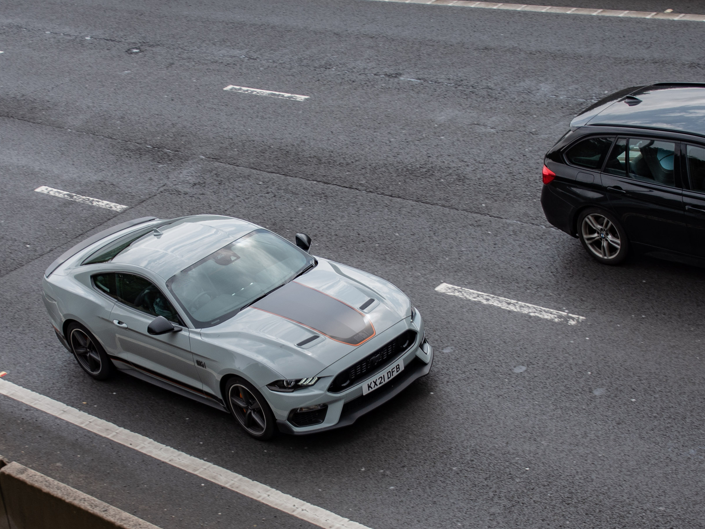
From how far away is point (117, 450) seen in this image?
848 centimetres

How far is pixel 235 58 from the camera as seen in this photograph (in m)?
17.4

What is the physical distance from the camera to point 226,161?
13844mm

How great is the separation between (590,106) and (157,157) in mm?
6327

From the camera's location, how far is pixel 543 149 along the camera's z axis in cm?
1275

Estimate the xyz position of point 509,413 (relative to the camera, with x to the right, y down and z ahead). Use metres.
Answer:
(1.30, 1.24, 8.24)

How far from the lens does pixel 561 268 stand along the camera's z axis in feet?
33.8

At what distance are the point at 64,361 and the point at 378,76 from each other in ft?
25.4

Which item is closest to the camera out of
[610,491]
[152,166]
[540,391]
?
[610,491]

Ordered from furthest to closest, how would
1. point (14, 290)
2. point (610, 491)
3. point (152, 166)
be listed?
point (152, 166)
point (14, 290)
point (610, 491)

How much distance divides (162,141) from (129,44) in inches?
189

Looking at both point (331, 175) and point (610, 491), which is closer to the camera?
point (610, 491)

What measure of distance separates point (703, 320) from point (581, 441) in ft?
7.01

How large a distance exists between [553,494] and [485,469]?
592mm

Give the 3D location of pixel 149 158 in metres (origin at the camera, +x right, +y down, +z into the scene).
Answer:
(-2.93, -1.53, 14.24)

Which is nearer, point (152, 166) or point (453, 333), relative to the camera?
point (453, 333)

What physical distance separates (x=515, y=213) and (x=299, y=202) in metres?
2.74

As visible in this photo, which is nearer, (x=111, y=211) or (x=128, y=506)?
(x=128, y=506)

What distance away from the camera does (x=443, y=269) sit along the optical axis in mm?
10571

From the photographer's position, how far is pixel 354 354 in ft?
26.4

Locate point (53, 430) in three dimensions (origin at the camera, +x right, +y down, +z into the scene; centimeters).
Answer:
(-272, 151, 887)

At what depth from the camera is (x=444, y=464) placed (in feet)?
25.5

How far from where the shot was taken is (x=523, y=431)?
26.2 ft
